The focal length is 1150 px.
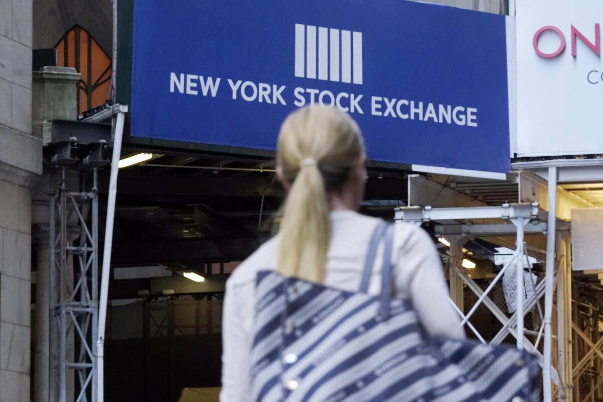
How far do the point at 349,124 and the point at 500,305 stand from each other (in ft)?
95.1

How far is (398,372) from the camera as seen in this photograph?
8.68 feet

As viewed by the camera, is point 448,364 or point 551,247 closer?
point 448,364

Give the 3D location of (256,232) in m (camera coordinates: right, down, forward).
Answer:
(-0.98, 0.69, 25.03)

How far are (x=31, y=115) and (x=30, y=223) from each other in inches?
63.0

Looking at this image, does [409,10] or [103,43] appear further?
[103,43]

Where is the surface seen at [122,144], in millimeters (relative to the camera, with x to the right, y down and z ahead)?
(-2503, -783, 16000)

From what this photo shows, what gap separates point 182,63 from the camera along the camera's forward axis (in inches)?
627

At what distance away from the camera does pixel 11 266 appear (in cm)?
1608

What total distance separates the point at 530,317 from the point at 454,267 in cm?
742

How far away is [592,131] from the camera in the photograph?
16750mm

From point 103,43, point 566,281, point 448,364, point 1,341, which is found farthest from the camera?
point 103,43

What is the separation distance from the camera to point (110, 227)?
16.0 m

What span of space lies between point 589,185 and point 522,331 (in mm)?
3703

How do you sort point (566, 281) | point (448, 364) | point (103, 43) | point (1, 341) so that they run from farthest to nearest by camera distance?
point (103, 43), point (566, 281), point (1, 341), point (448, 364)

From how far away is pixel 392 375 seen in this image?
8.68ft

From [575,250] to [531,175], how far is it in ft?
4.87

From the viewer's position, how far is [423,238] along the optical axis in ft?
9.07

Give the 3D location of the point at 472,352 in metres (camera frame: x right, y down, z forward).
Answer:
(0.40, 0.36, 2.70)

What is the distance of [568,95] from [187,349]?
17149 mm

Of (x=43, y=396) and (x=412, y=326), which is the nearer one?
(x=412, y=326)

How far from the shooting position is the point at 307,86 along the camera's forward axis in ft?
55.1

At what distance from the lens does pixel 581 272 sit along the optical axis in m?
23.8
